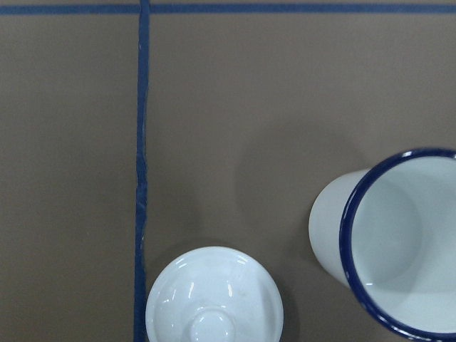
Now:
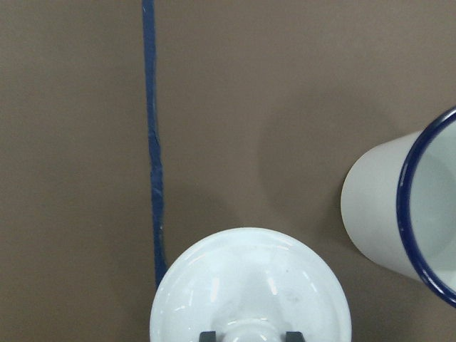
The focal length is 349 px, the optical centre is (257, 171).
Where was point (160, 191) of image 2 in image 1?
[144, 205]
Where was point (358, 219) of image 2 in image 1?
[319, 241]
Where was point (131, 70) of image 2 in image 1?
[124, 94]
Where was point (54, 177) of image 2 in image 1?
[50, 189]
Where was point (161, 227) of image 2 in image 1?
[142, 238]
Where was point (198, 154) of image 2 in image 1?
[180, 174]
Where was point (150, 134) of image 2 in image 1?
[138, 153]
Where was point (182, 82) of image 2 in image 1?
[169, 107]
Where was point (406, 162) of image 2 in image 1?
[351, 197]
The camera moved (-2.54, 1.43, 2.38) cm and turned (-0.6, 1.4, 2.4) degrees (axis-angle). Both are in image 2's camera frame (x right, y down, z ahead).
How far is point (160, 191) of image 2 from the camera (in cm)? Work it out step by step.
In image 1: (144, 205)
Lens distortion: small
Without the rotation = (144, 205) rotated by (0.6, -1.4, -2.4) degrees = (136, 206)
Parallax in x = 136 - 160 = -24 px
Pixels from centre = 136 - 257 = -121 px
Depth = (focal length * move right - pixels from centre * move ahead) / parallax = (349 * (-2.54) - (-121) * 2.38) / (-24) = (-886.46 - (-287.98)) / (-24) = -598.48 / (-24) = 24.9 cm
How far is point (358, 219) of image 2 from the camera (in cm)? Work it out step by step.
In image 1: (319, 241)
Lens distortion: small
Without the rotation = (319, 241) rotated by (0.6, -1.4, -2.4) degrees = (313, 234)
Parallax in x = 313 - 358 = -45 px
Pixels from centre = 313 - 257 = 56 px
Depth = (focal length * move right - pixels from centre * move ahead) / parallax = (349 * (-2.54) - 56 * 2.38) / (-45) = (-886.46 - 133.28) / (-45) = -1019.74 / (-45) = 22.7 cm
